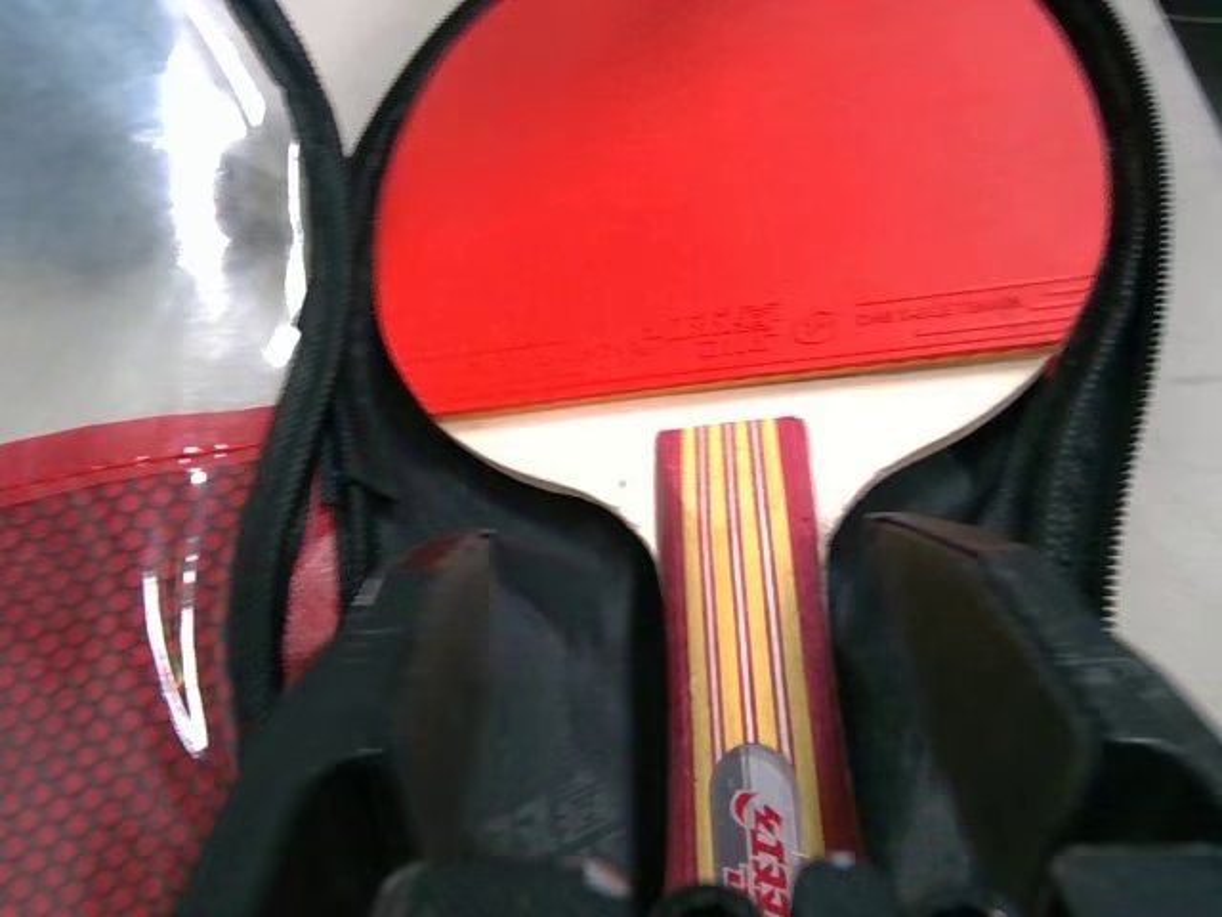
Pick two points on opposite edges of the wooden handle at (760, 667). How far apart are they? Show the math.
Physical span ~ 2.2 cm
Endpoints: (671, 670), (827, 665)
Span in pixels = sqrt((827 - 671)**2 + (670 - 665)**2) = 156 px
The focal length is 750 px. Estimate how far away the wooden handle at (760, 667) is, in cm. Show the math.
Distance = focal length * physical span / span in pixels = 750 * 2.2 / 156 = 10.6 cm
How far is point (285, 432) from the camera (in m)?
0.131
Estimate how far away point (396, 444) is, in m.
0.138
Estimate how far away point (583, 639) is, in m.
0.119
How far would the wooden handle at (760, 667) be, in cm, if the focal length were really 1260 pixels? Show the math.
Distance = focal length * physical span / span in pixels = 1260 * 2.2 / 156 = 17.8 cm
